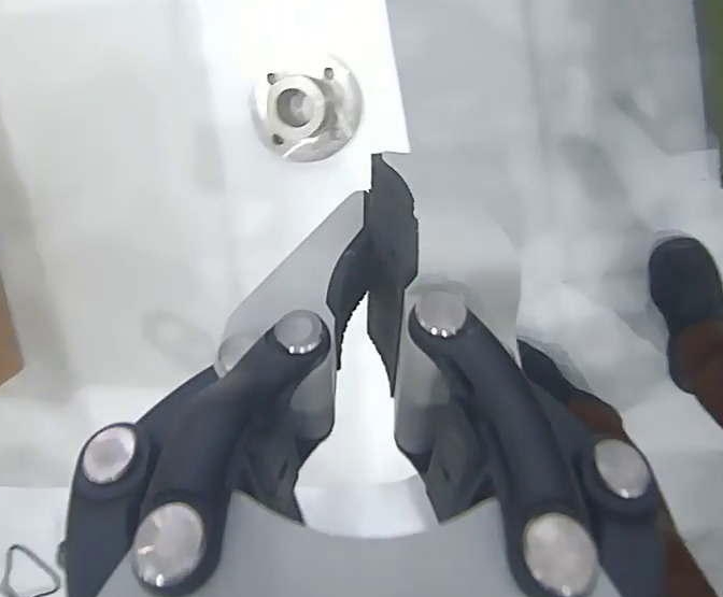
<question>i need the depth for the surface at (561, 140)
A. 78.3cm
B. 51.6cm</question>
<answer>A.</answer>
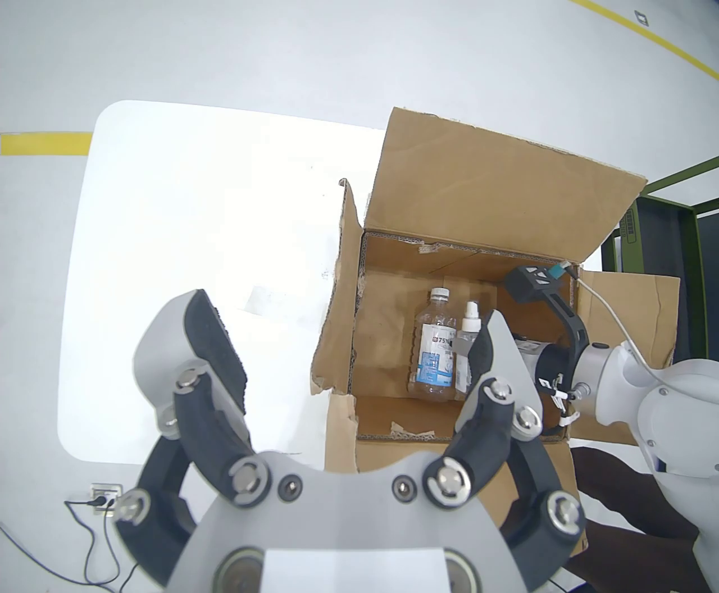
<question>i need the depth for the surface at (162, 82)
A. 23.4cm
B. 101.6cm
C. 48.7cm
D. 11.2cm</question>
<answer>B.</answer>
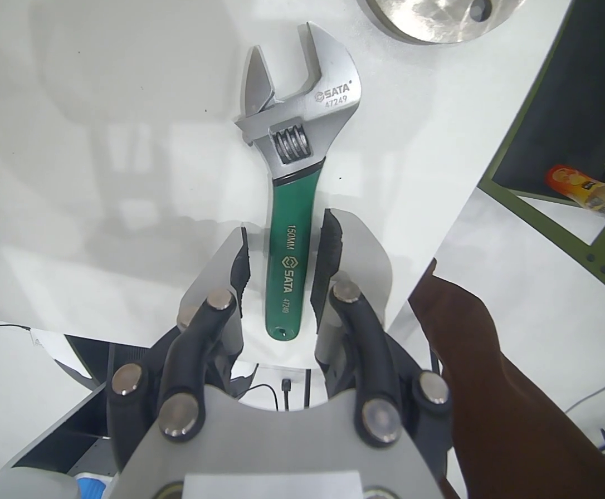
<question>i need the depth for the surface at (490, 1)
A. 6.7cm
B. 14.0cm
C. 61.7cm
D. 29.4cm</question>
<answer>A.</answer>
